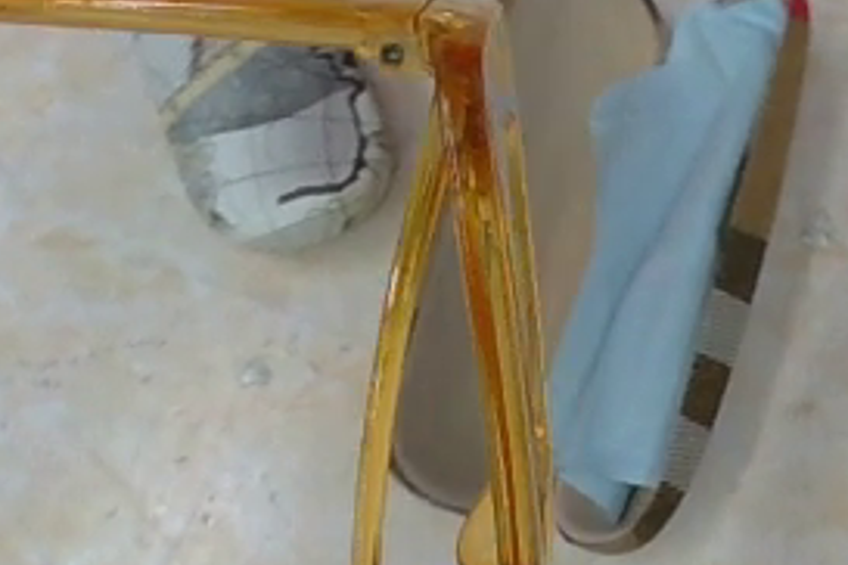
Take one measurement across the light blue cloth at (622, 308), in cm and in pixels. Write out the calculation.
Actual size ~ 13.7 cm
Edges: (574, 487), (706, 5)
Size in the image = sqrt((706 - 574)**2 + (487 - 5)**2) = 500 px
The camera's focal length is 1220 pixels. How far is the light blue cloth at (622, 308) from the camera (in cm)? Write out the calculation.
Depth = focal length * actual size / size in the image = 1220 * 13.7 / 500 = 33.4 cm
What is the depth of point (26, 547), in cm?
36.9
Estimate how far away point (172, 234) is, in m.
0.38
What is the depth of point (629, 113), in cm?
35.3
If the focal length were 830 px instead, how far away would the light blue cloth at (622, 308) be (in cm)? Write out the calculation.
Depth = focal length * actual size / size in the image = 830 * 13.7 / 500 = 22.7 cm
